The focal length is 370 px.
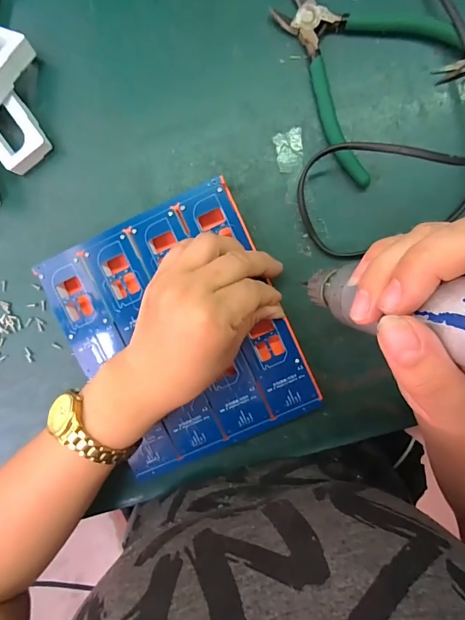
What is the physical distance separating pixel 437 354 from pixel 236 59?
0.271 metres

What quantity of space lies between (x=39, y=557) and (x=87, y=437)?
4.10 inches

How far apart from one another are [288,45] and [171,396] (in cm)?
27.1

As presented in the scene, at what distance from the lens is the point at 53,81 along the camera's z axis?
1.002ft

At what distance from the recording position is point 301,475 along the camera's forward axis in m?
0.286

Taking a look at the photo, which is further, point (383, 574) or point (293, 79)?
point (293, 79)

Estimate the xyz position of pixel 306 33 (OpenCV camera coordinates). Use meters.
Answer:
(0.055, -0.202, 0.272)

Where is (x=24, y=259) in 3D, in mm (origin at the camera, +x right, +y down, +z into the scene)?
(-174, -42, 322)

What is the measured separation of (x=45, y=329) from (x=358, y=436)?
10.91 inches

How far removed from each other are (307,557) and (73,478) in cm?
16.6

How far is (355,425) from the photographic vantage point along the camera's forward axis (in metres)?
0.296

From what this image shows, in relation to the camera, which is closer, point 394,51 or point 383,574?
point 383,574

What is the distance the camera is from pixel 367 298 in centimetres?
15.1

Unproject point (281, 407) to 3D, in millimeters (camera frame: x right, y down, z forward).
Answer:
(39, 76, 286)

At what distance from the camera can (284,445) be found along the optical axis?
0.309 m

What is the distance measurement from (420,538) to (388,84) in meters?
0.302

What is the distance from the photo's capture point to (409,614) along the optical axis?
0.488 ft

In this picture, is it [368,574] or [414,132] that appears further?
[414,132]

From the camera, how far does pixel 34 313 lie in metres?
0.322

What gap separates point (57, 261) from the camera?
11.61 inches

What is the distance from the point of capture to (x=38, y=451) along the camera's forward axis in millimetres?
256

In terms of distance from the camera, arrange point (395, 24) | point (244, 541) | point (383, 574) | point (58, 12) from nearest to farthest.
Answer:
1. point (383, 574)
2. point (244, 541)
3. point (395, 24)
4. point (58, 12)

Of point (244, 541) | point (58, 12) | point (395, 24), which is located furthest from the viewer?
point (58, 12)
